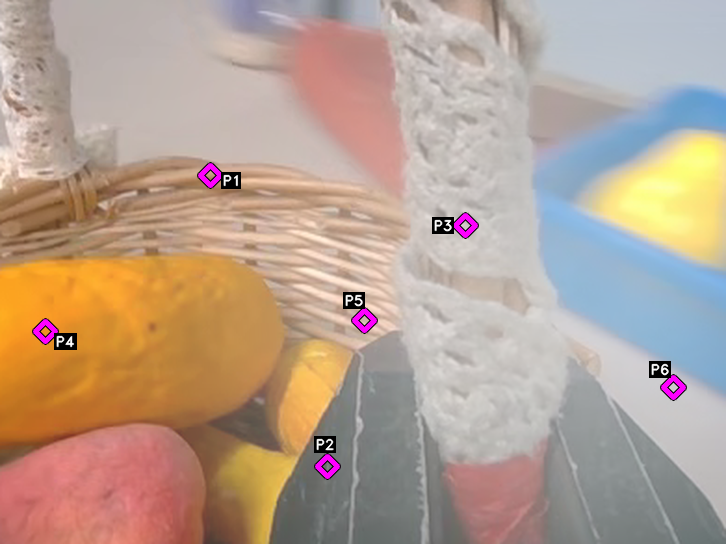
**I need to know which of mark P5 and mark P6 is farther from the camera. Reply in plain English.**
That would be mark P6.

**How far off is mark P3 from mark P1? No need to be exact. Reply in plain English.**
Just about 209 millimetres.

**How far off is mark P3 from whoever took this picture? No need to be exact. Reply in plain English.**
I'd say 62 millimetres.

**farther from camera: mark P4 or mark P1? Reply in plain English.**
Probably mark P1.

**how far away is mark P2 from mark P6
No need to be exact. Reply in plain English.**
It's about 304 millimetres.

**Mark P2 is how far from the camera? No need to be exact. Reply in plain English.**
The camera is 65 millimetres from mark P2.

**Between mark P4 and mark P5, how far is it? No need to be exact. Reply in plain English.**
Around 110 millimetres.

